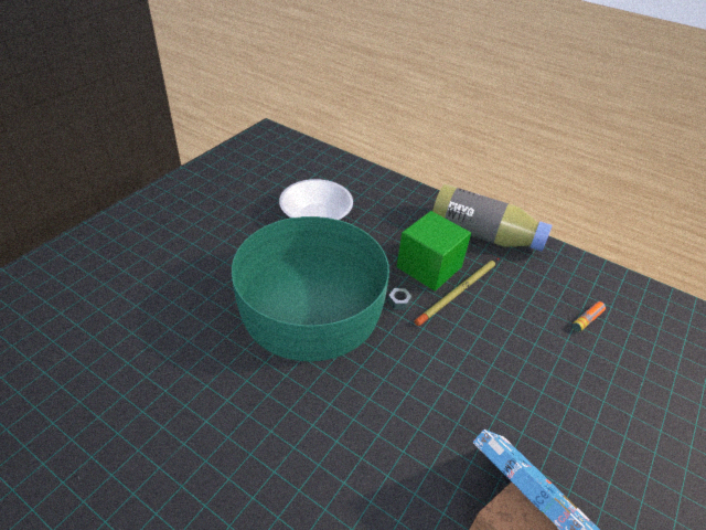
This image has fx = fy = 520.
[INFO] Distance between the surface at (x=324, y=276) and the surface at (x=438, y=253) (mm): 116
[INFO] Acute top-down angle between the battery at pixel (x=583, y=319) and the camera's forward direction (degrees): 46
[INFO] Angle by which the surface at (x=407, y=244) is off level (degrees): 90
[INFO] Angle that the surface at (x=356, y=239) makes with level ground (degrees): 89
